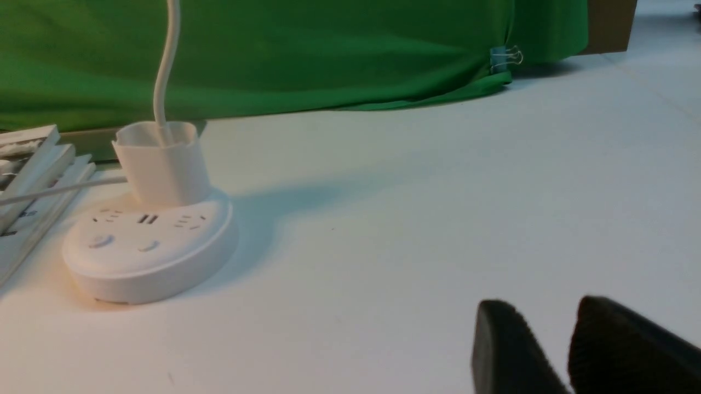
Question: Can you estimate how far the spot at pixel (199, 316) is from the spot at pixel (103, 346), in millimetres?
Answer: I get 63 mm.

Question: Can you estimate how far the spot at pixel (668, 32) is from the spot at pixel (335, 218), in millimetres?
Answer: I get 692 mm.

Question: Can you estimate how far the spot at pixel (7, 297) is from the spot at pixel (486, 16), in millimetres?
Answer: I get 567 mm.

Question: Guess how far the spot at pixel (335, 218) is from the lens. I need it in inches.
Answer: I'd estimate 17.1 in.

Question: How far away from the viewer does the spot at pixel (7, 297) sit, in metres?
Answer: Depth: 0.381 m.

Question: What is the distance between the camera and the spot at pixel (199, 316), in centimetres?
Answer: I'd say 34.9 cm.

